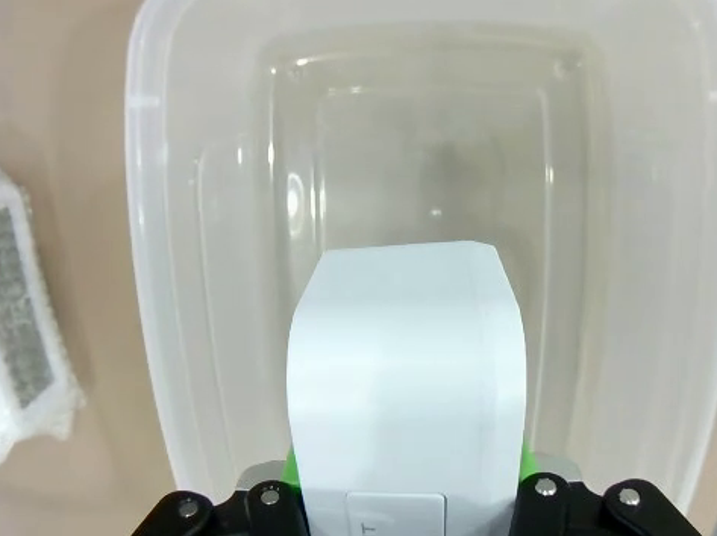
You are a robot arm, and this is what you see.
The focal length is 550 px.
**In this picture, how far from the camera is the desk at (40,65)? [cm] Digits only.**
27.0

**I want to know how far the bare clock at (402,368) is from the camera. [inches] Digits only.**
3.7

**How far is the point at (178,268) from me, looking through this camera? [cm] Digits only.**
19.4

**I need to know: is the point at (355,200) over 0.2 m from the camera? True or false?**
true

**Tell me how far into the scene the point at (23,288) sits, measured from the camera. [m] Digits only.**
0.275

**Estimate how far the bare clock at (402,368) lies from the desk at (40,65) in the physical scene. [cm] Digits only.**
29.5

